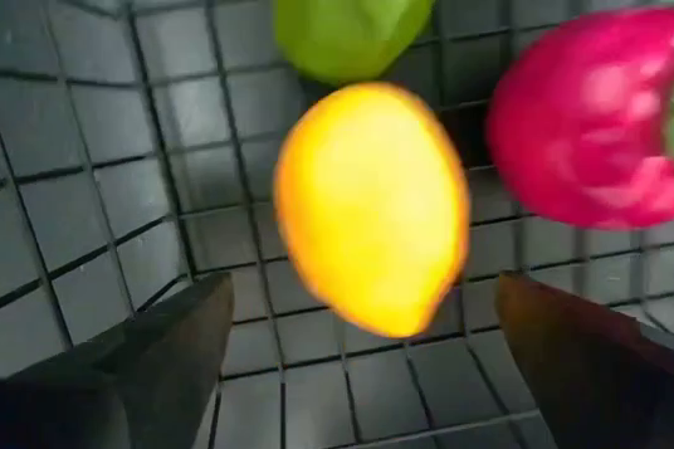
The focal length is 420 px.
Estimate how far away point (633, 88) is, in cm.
10.8
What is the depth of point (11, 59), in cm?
15.0
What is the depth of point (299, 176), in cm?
12.3
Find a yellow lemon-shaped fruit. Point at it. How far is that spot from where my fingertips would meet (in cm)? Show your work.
Where the fingertips would meet: pixel (376, 296), depth ≈ 10.9 cm
Yellow lemon-shaped fruit: pixel (370, 208), depth ≈ 12.2 cm
Ahead = object depth - fingertip depth = 12.2 - 10.9 = 1.3 cm
Right of the fingertips ≈ -0.1 cm
Down from the fingertips ≈ -2.4 cm
Distance = √(ahead² + right² + down²) = √(1.3² + (-0.1)² + (-2.4)²) = 2.7 cm
